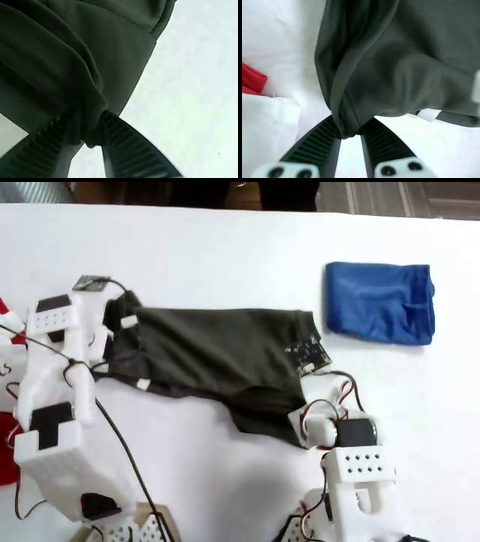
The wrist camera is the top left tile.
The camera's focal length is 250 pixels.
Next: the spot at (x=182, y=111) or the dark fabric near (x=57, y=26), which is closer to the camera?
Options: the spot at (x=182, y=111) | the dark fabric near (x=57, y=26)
the dark fabric near (x=57, y=26)
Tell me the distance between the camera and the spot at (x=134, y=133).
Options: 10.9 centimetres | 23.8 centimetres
10.9 centimetres
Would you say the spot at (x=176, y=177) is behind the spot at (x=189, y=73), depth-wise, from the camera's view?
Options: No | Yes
No
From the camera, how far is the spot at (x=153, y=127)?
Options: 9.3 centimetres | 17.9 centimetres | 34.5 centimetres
17.9 centimetres
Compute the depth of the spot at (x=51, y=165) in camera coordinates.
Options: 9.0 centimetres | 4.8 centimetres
9.0 centimetres
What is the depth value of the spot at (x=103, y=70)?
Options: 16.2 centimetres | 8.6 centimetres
16.2 centimetres
